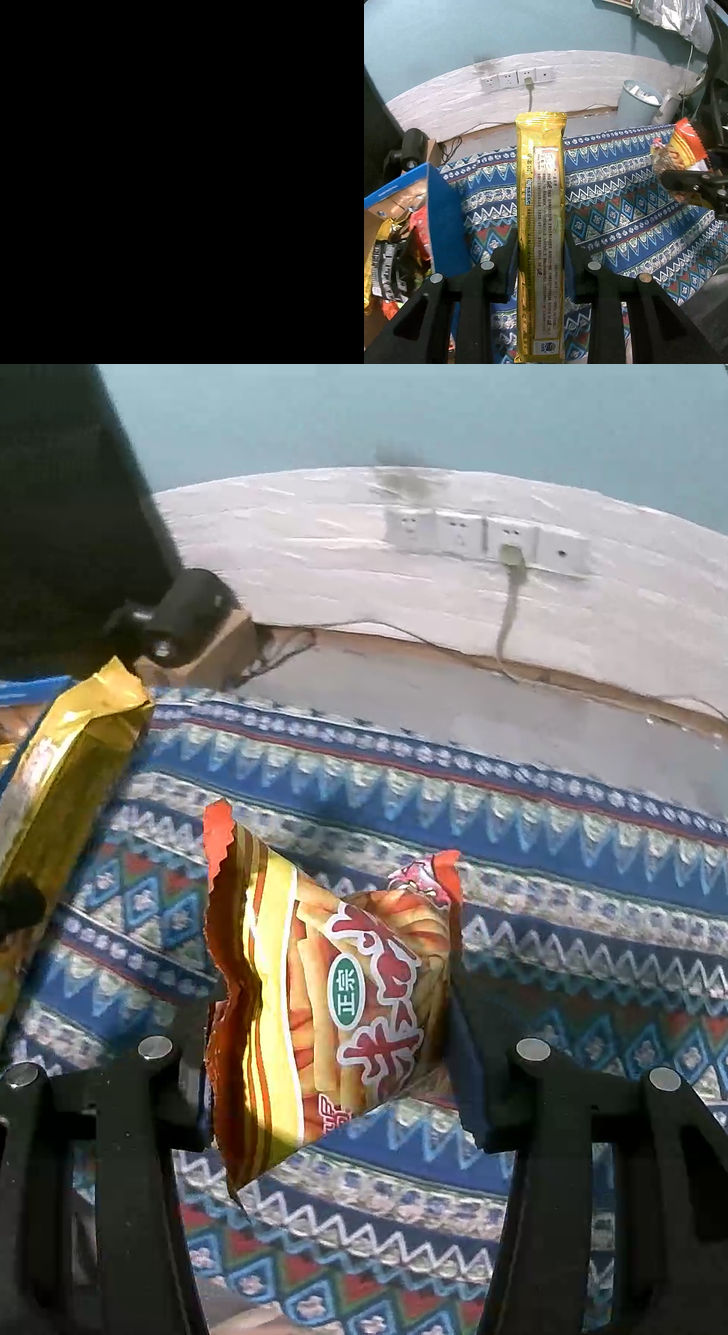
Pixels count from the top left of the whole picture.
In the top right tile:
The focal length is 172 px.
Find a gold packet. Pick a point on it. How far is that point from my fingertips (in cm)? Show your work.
Where the fingertips would meet: pixel (538, 233), depth ≈ 13.1 cm
Gold packet: pixel (540, 224), depth ≈ 10.4 cm
Ahead = object depth − fingertip depth = 10.4 − 13.1 = -2.7 cm
Right of the fingertips ≈ 0.1 cm
Down from the fingertips ≈ -1.3 cm
Distance = √(ahead² + right² + down²) = √((-2.7)² + 0.1² + (-1.3)²) = 3.0 cm
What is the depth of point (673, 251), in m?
0.24
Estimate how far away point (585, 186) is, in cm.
31.7
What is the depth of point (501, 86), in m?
0.69
